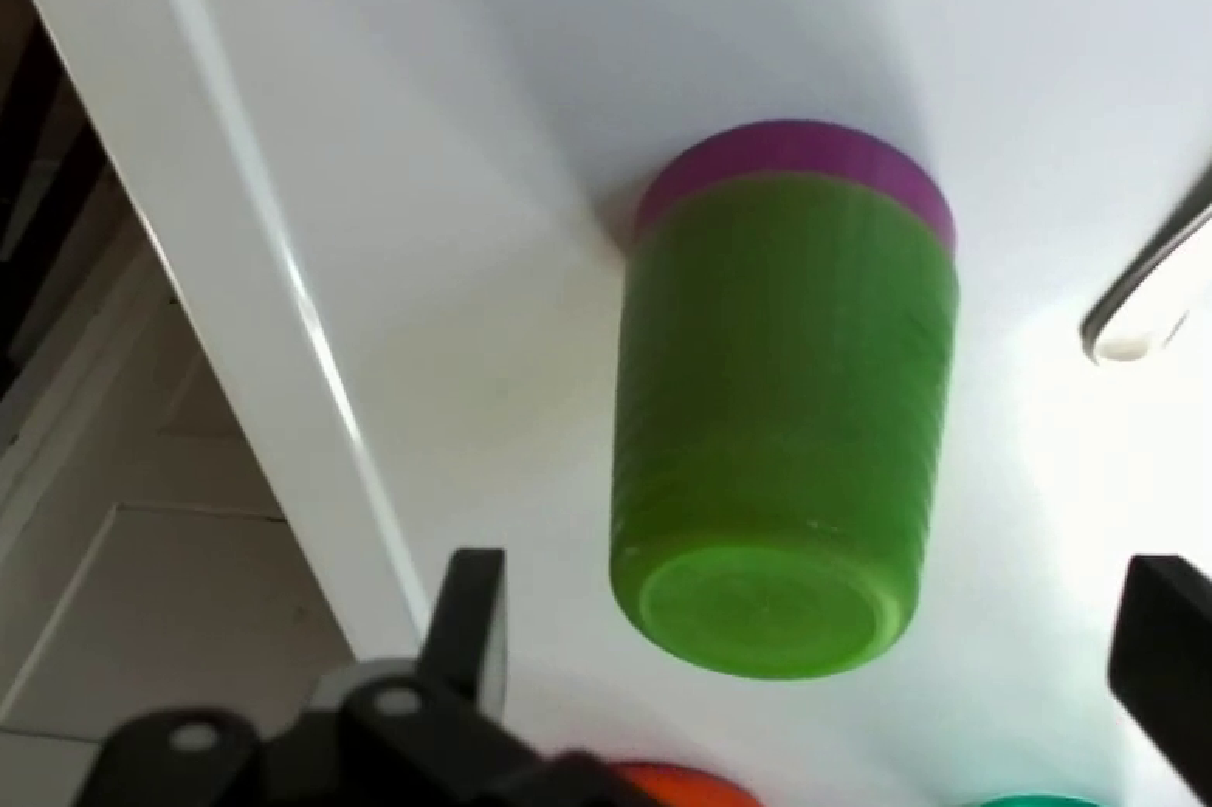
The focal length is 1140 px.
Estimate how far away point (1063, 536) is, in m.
0.337
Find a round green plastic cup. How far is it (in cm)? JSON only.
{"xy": [786, 350], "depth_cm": 20.8}
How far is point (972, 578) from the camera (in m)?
0.361
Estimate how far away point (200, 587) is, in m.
1.063
